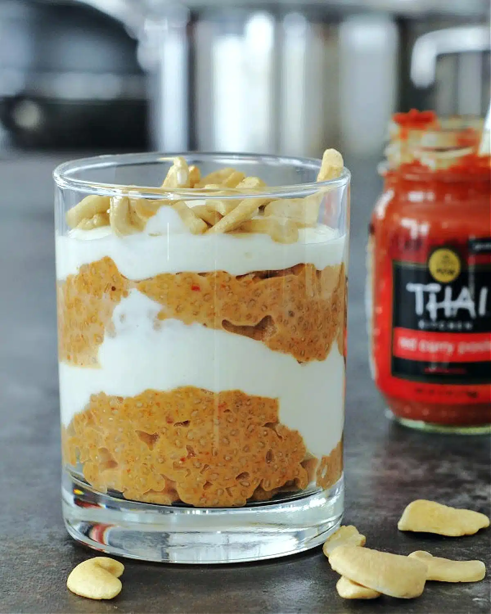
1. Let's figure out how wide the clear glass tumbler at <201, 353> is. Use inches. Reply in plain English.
In reality, the clear glass tumbler at <201, 353> is 3 inches wide.
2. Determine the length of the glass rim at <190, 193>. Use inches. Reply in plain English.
The longest measurement of the glass rim at <190, 193> is around 3 inches.
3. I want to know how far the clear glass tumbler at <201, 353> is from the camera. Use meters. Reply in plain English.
The depth of the clear glass tumbler at <201, 353> is 0.39 meters.
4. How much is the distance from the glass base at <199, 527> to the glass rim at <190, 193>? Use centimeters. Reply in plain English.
Going straight from the glass base at <199, 527> to the glass rim at <190, 193> covers 9 centimeters.
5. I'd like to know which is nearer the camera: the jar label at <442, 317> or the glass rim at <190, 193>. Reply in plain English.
Looking at the jar label at <442, 317> and the glass rim at <190, 193>, what sits nearer the lens is the glass rim.
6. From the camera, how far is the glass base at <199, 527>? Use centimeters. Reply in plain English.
The range from the camera to the glass base at <199, 527> is 40 centimeters.
